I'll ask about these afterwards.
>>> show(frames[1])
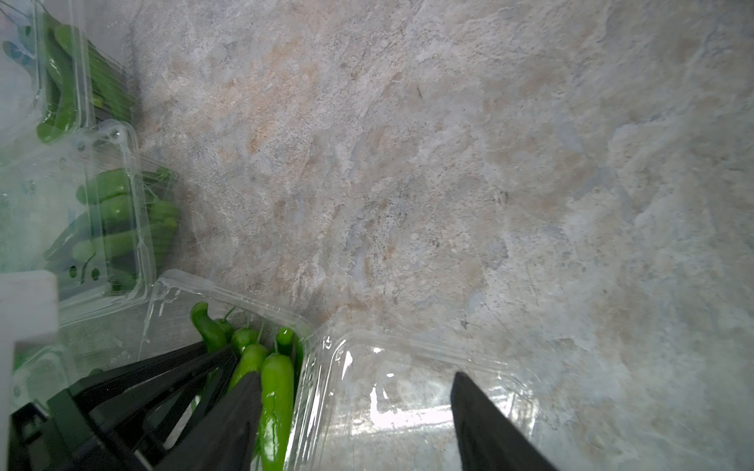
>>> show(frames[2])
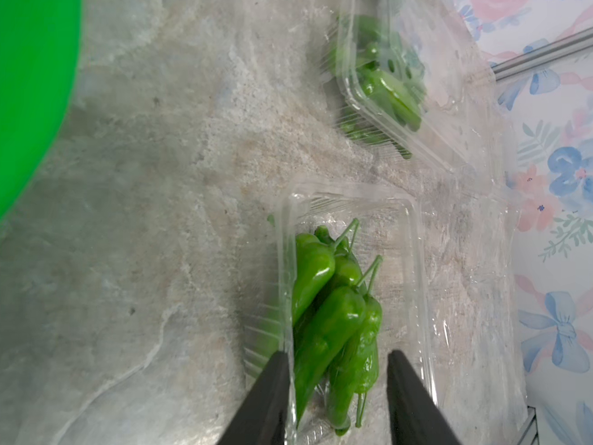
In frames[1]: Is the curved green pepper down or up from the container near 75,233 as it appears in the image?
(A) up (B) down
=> (B) down
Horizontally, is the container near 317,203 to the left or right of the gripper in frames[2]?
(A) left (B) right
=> (A) left
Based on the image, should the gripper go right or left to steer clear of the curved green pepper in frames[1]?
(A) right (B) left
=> (A) right
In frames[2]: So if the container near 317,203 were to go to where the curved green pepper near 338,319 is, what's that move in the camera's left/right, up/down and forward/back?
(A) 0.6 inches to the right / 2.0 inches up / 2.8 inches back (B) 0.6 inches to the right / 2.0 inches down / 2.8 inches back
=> (B) 0.6 inches to the right / 2.0 inches down / 2.8 inches back
